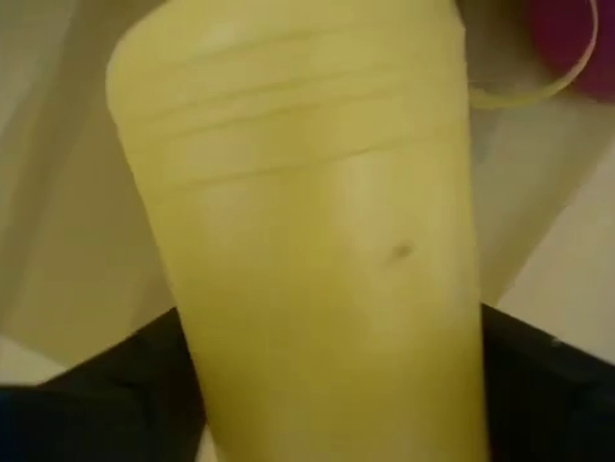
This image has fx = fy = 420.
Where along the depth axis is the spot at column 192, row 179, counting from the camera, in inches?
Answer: Roughly 2.5 inches from the viewpoint.
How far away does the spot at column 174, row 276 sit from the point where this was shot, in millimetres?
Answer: Its depth is about 71 millimetres.
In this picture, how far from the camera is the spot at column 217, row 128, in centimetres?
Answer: Depth: 6.0 centimetres.
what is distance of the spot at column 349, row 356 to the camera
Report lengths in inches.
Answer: The camera is 2.6 inches from the spot at column 349, row 356.
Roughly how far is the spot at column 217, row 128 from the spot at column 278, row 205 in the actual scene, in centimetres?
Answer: Estimated: 1.4 centimetres.
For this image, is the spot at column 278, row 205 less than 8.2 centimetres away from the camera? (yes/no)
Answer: yes
